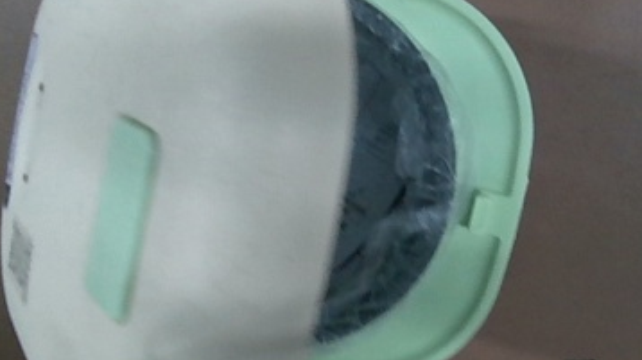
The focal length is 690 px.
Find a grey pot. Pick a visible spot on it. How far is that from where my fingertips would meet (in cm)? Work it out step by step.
Where the fingertips would meet: at (366, 356), depth ≈ 15.5 cm
Grey pot: at (393, 163), depth ≈ 21.5 cm
Forward = object depth − fingertip depth = 21.5 − 15.5 = 6.0 cm
Right of the fingertips ≈ 0.5 cm
Down from the fingertips ≈ -3.9 cm
Total distance = √(forward² + right² + down²) = √(6.0² + 0.5² + (-3.9)²) = 7.2 cm
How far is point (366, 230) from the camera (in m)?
0.21
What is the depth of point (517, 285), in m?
0.41
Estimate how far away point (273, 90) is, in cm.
13.2
